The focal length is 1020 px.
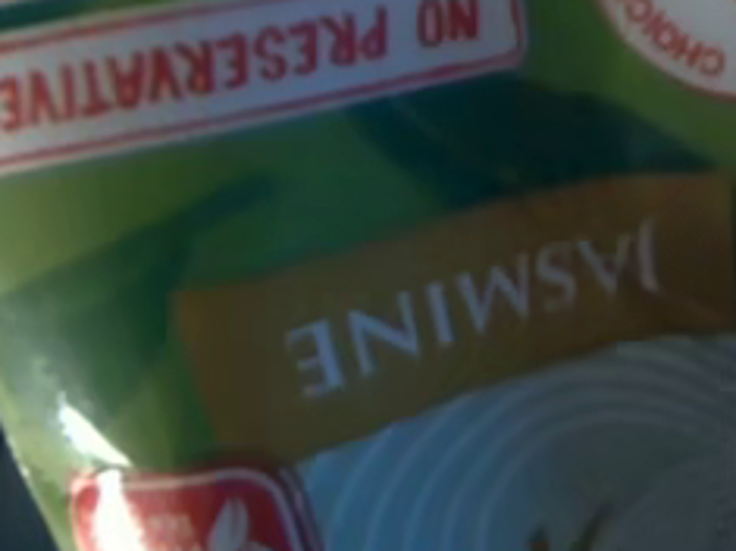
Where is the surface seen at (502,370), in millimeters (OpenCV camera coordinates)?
(8, 6, 60)

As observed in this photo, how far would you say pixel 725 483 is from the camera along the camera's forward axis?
62 millimetres

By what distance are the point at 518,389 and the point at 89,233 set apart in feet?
0.08

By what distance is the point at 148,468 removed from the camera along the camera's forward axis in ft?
0.20

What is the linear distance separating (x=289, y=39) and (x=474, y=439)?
0.081ft

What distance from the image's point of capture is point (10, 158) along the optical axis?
5.9 centimetres

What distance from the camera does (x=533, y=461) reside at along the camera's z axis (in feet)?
0.20

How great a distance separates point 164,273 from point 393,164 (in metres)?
0.01

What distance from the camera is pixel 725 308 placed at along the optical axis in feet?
0.20

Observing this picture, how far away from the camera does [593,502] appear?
0.200 ft

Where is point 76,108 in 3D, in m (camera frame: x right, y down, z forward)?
(-0.015, -0.009, 0.058)

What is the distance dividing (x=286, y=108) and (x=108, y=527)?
1.03 inches

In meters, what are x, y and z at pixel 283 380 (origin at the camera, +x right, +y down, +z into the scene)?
(-0.004, 0.006, 0.060)

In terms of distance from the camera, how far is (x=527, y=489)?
6.0cm

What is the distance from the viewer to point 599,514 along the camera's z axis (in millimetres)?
61

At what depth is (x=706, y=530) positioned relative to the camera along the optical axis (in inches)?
2.45

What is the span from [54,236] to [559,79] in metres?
0.03
